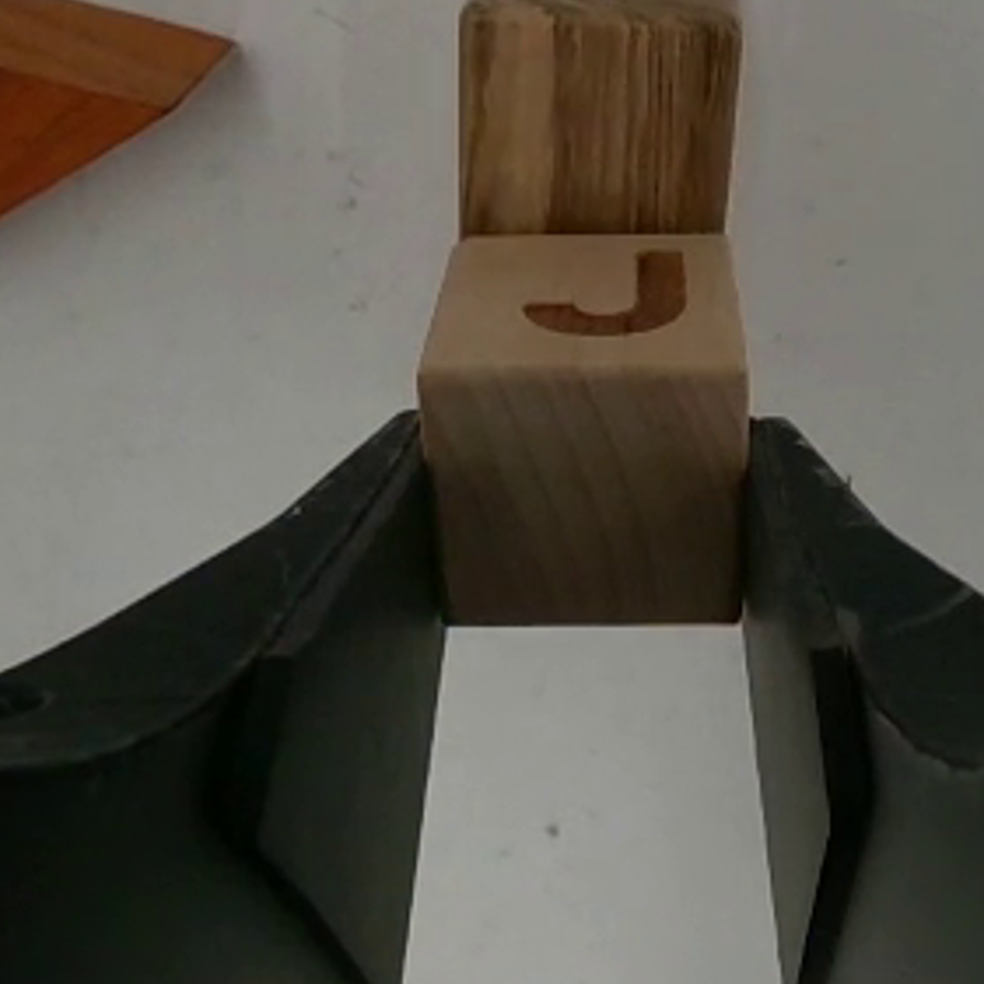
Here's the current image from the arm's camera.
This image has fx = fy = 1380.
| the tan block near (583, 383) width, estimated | 3 cm. |
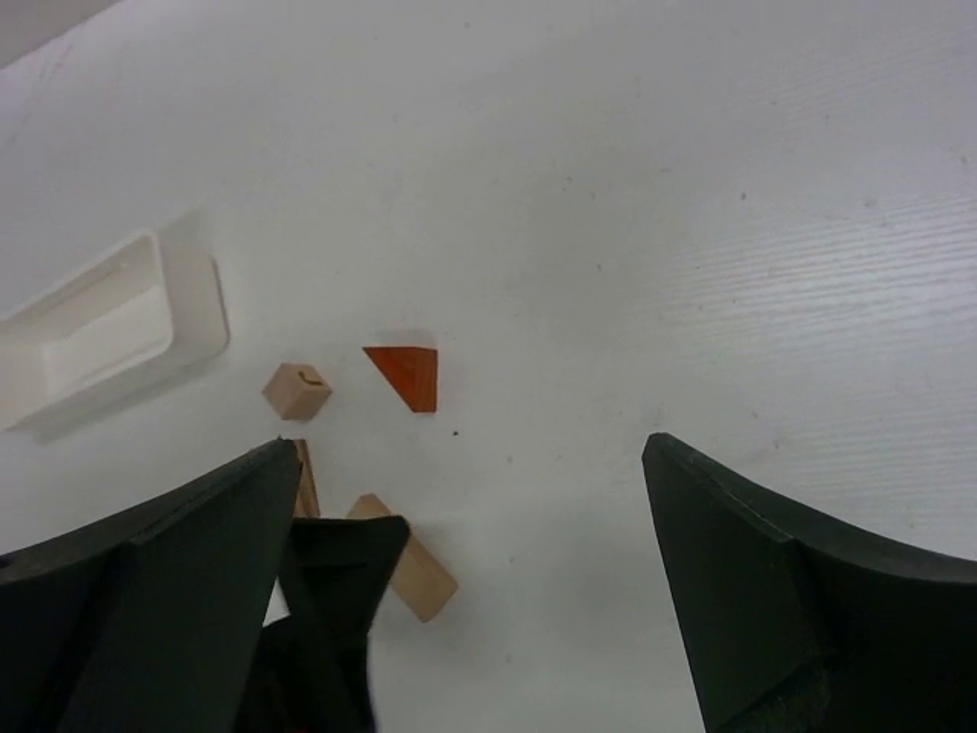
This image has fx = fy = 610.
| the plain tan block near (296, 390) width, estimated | 4 cm. |
